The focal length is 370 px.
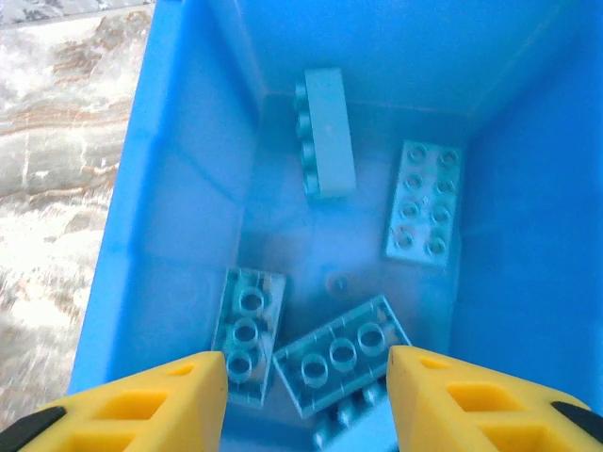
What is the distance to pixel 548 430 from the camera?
5.6cm

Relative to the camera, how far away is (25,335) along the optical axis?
0.22m

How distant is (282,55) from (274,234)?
0.10 metres

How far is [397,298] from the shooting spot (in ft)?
0.67

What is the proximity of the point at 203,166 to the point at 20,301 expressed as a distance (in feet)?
0.55

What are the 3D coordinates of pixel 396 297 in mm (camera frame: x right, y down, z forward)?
(52, 39, 204)

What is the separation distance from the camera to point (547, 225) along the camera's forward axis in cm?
12.7

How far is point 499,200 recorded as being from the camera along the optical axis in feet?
0.55

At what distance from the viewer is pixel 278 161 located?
0.723 feet

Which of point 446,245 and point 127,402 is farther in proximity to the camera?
point 446,245

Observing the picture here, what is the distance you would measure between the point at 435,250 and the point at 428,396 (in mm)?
132

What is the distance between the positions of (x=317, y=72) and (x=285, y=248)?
97 mm

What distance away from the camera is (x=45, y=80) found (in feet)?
0.81

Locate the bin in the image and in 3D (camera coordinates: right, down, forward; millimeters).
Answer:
[141, 187], at (-49, -12, 111)

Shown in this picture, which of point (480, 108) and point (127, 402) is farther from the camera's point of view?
point (480, 108)

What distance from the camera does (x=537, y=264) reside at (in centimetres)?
13.1

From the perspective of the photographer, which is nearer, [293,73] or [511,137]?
[511,137]

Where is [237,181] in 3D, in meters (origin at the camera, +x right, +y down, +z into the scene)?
(-0.035, -0.024, 0.197)
